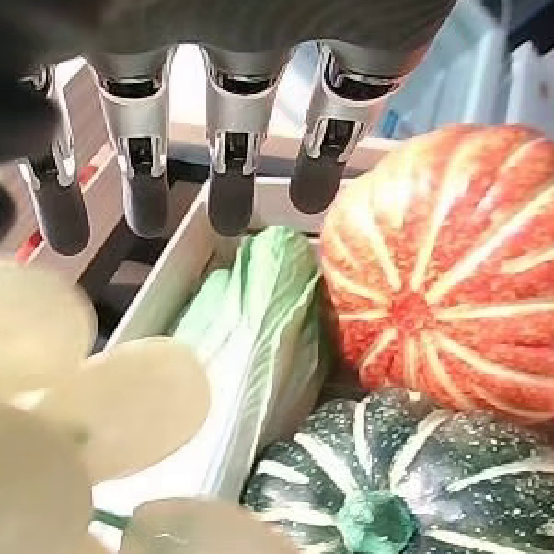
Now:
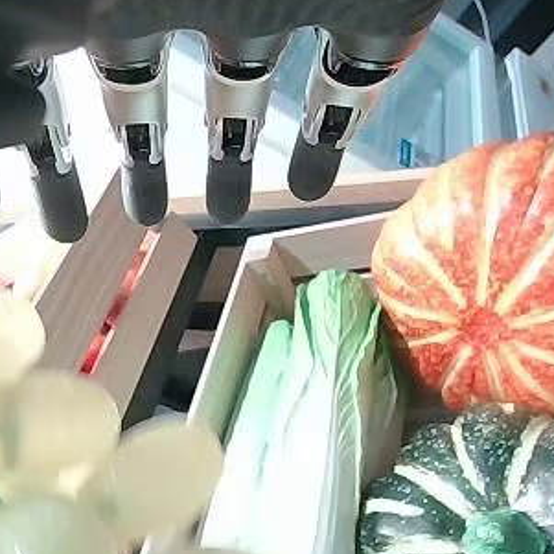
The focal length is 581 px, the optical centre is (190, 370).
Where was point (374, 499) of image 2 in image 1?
[267, 461]
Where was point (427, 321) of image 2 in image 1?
[361, 297]
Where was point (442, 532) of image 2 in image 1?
[321, 504]
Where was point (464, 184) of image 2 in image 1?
[427, 163]
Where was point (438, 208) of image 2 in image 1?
[397, 183]
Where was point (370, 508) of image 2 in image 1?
[261, 469]
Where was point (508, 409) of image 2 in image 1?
[415, 397]
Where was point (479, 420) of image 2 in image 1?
[383, 403]
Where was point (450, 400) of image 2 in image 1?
[365, 379]
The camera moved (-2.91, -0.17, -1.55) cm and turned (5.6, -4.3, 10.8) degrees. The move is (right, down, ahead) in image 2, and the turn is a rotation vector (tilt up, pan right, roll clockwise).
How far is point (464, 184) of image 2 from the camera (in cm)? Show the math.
In image 1: (427, 163)
Lens distortion: small
Corrected for the turn = (427, 163) rotated by (-5.6, 4.3, -10.8) degrees = (432, 175)
Parallax in x = 432 − 464 = -32 px
Pixels from centre = 432 − 190 = 242 px
Depth = (focal length × move right − pixels from centre × move ahead) / parallax = (581 × (-2.91) − 242 × (-1.55)) / (-32) = (-1690.71 − (-375.1)) / (-32) = -1315.61 / (-32) = 41.1 cm
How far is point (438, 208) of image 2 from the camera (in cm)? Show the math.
In image 1: (397, 183)
Lens distortion: small
Corrected for the turn = (397, 183) rotated by (-5.6, 4.3, -10.8) degrees = (406, 200)
Parallax in x = 406 − 438 = -32 px
Pixels from centre = 406 − 190 = 216 px
Depth = (focal length × move right − pixels from centre × move ahead) / parallax = (581 × (-2.91) − 216 × (-1.55)) / (-32) = (-1690.71 − (-334.8)) / (-32) = -1355.91 / (-32) = 42.4 cm
